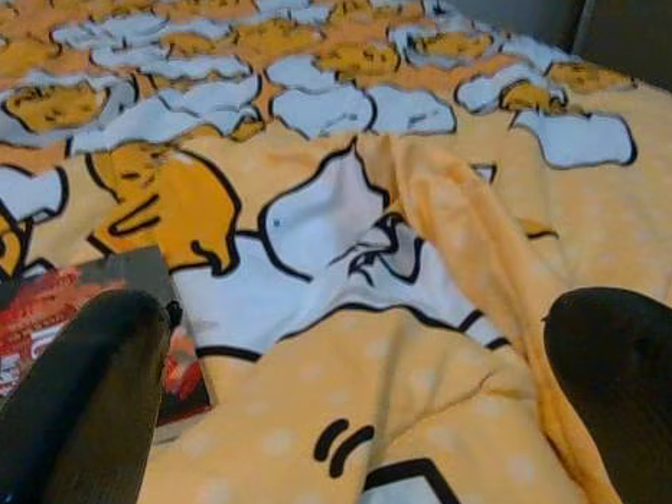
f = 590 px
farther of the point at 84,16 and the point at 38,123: the point at 84,16
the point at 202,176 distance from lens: 412 mm
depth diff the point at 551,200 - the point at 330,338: 180 mm
